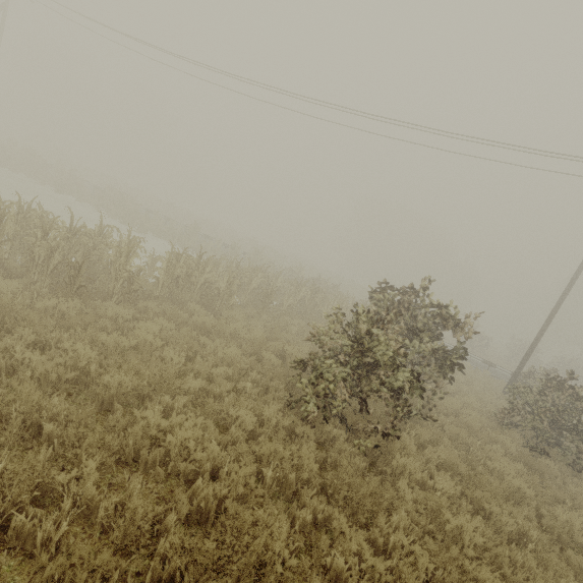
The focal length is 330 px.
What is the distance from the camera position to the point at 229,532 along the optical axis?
10.6ft

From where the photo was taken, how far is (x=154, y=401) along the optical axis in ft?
18.5

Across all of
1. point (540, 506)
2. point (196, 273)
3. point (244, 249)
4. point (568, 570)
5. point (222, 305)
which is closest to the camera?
point (568, 570)

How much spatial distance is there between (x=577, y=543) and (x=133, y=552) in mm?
8127

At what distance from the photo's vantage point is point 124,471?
4083 mm

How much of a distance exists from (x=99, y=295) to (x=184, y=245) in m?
15.1

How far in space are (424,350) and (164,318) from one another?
6716mm

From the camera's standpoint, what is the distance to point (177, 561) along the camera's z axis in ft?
9.78

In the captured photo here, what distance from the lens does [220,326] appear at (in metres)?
9.21

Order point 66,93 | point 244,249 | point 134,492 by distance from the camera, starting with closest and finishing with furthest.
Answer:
point 134,492 < point 244,249 < point 66,93

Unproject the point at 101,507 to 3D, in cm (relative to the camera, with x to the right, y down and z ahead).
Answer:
(-198, 226, 340)

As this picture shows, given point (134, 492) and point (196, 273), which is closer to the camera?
point (134, 492)

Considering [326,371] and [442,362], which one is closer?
[326,371]

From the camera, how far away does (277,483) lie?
15.6 ft

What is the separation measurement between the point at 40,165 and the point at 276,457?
1345 inches

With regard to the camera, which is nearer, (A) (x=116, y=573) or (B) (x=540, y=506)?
(A) (x=116, y=573)

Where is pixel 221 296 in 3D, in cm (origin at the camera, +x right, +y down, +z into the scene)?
(-239, 21, 1134)

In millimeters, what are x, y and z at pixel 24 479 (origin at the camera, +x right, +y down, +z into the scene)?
(-2562, 1823, 3188)

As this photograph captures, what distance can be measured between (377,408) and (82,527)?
6243mm

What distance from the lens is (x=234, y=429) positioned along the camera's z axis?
5.33 metres

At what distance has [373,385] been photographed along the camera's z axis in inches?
244
